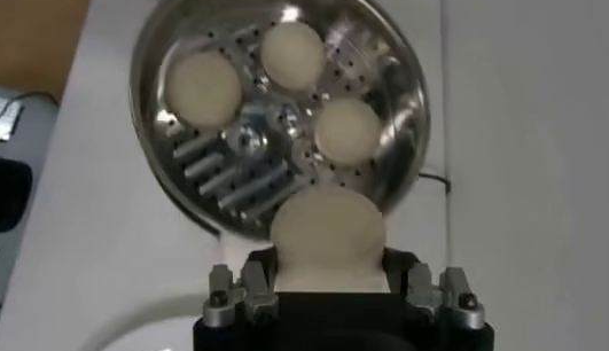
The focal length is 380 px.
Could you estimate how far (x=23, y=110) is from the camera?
39.52 inches

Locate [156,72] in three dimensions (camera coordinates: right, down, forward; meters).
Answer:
(-0.150, -0.104, 0.386)

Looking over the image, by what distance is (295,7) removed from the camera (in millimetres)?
445

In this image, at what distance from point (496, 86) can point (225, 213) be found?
451 mm

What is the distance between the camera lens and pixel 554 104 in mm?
461

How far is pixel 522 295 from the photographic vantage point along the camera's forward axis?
0.462 metres

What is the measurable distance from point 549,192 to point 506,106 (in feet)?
0.504

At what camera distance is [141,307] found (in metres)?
0.481

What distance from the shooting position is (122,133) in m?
0.531

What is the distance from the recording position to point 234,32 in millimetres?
442

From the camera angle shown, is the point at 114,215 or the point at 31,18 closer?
the point at 114,215

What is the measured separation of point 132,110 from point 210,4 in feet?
0.547

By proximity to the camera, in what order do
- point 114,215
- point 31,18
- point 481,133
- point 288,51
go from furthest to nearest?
point 31,18 > point 481,133 > point 114,215 > point 288,51

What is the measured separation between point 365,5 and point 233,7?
152mm

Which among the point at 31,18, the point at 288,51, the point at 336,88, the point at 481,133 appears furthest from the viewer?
the point at 31,18

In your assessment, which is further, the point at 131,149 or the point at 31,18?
the point at 31,18

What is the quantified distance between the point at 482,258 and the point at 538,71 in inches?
10.51

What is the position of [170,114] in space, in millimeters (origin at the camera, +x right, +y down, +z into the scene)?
(-138, -63, 392)

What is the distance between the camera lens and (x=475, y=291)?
1.780 ft

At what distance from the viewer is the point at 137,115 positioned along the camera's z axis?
322 millimetres

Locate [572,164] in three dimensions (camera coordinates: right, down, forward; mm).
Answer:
(305, -12, 422)

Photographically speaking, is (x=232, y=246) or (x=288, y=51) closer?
(x=232, y=246)

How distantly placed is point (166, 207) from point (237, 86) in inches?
8.49
